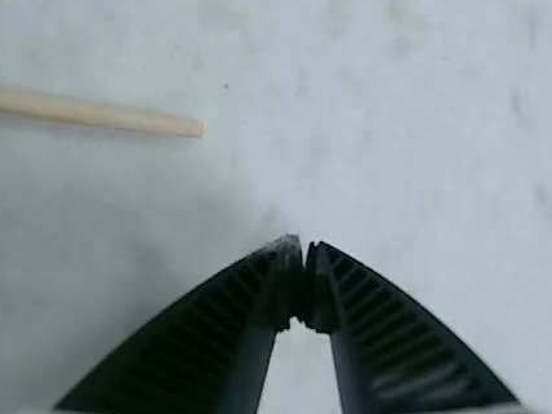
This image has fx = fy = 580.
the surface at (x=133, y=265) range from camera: 0.139 meters
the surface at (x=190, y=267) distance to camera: 0.142 meters
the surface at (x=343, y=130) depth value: 0.154 meters
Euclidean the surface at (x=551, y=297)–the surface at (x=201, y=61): 0.119 meters
